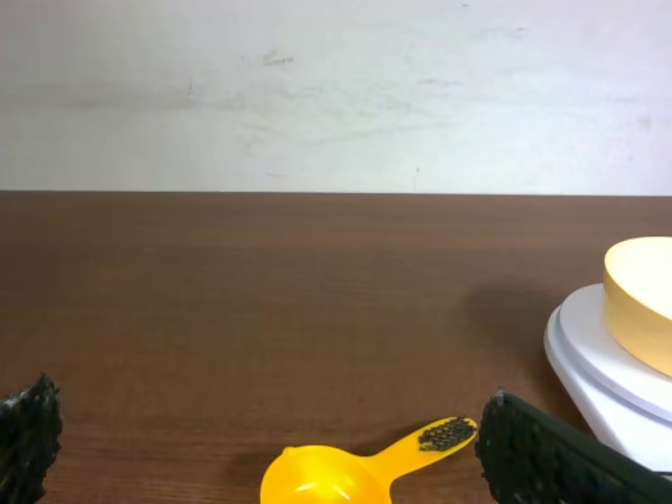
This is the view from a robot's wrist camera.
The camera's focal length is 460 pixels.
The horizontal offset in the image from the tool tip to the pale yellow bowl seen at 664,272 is 28.0 cm to the right.
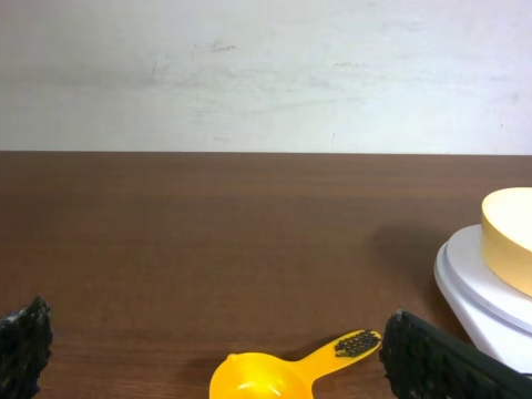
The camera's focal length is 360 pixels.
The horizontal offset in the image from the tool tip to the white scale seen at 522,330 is 22.3 cm to the right.
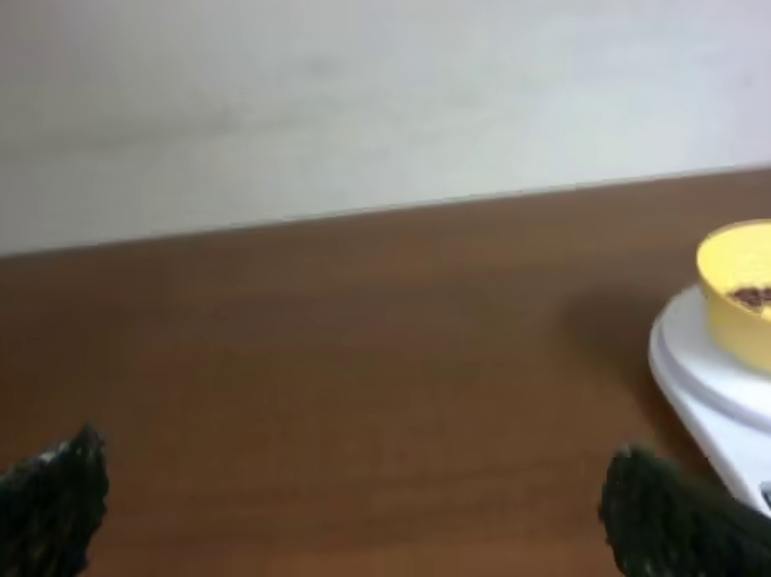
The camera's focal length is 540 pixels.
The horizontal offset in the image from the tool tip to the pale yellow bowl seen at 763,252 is 26.4 cm to the right.
